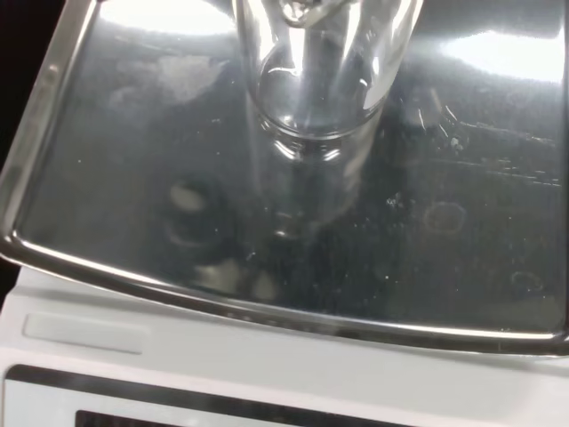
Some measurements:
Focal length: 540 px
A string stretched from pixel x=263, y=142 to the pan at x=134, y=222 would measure 0.05 metres.
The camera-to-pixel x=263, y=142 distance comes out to 0.18 metres.
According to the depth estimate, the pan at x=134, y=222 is 0.17 metres from the camera.
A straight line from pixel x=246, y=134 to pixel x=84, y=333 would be 0.08 metres long.
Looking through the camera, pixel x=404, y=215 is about 0.17 metres away.
